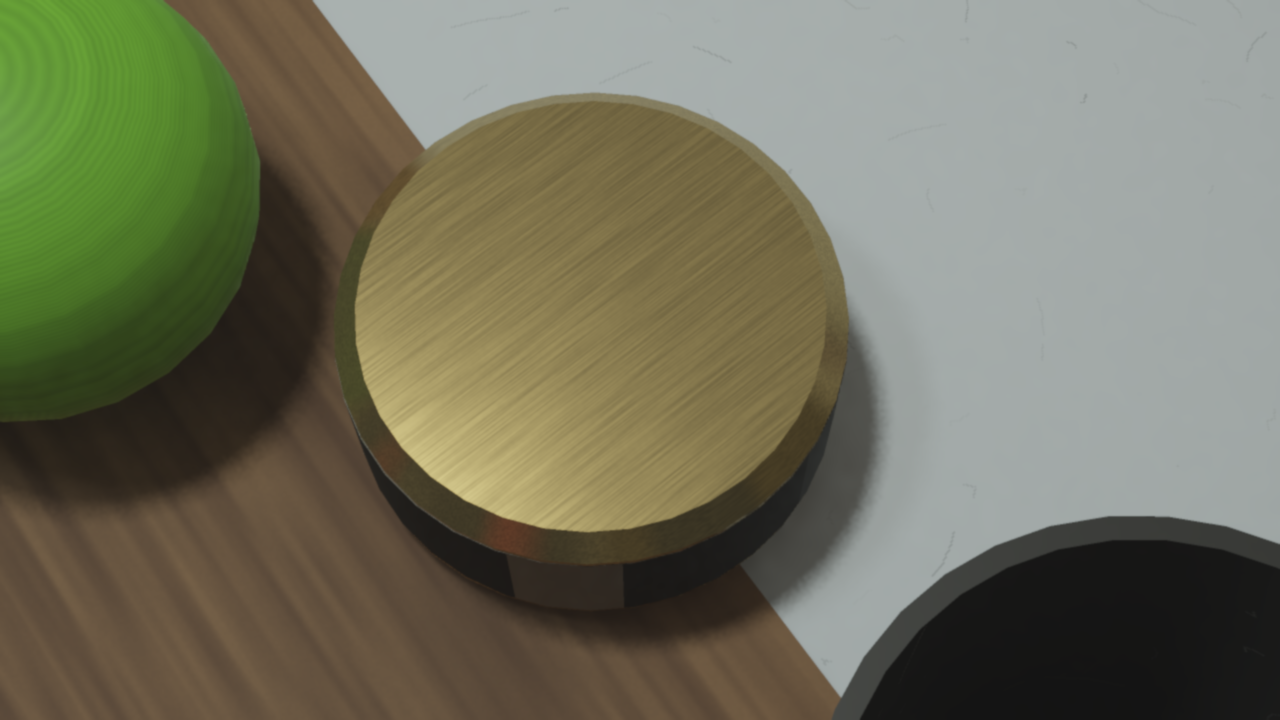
Question: How far does the camera sit from the can at <592, 349>?
[a] 7.5 in
[b] 13.0 in
Answer: b

Question: I want the one farther from the camera, pixel <1062, 141> or pixel <454, 522>.
[a] pixel <1062, 141>
[b] pixel <454, 522>
Answer: a

Question: distance from camera to pixel <294, 64>?
[a] 23.2 in
[b] 35.0 in
[c] 15.4 in
[d] 10.2 in
Answer: c

Question: what depth is pixel <533, 451> at
[a] 6.5 in
[b] 12.7 in
Answer: b

Question: From the camera, how far is pixel <382, 711>?
[a] 23.9 in
[b] 42.4 in
[c] 13.5 in
[d] 75.2 in
Answer: c

Question: What depth does the camera see pixel <21, 660> at?
[a] 13.6 in
[b] 8.2 in
[c] 22.6 in
[d] 37.4 in
Answer: a

Question: Give me the depth of pixel <963, 551>.
[a] 7.8 in
[b] 4.3 in
[c] 14.0 in
Answer: c

